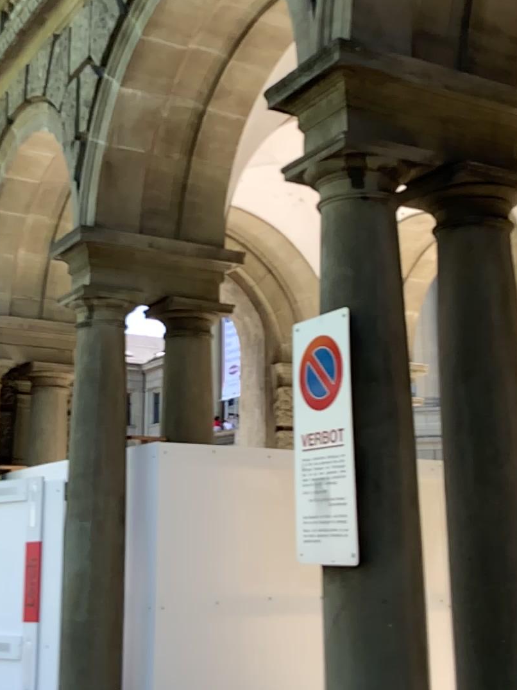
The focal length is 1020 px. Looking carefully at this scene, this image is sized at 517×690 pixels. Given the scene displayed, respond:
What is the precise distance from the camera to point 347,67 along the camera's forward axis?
14.4 ft

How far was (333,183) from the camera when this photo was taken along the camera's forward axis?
14.5ft

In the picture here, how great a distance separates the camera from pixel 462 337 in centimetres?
468

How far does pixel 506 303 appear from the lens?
467cm

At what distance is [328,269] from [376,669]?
1.60 metres

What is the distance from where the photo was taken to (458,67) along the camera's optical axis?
479 cm

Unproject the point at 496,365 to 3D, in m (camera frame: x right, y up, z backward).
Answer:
(1.05, -0.09, -4.57)

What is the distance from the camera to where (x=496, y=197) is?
15.4 feet

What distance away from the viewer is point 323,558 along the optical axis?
13.4 feet

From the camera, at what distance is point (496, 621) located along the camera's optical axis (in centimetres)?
435

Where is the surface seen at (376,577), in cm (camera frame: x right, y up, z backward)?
(45, -89, -403)

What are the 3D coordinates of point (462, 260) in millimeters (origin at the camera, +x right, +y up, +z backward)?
(939, 392, -4711)

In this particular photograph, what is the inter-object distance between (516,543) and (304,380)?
44.5 inches

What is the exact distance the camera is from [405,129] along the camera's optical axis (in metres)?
4.59
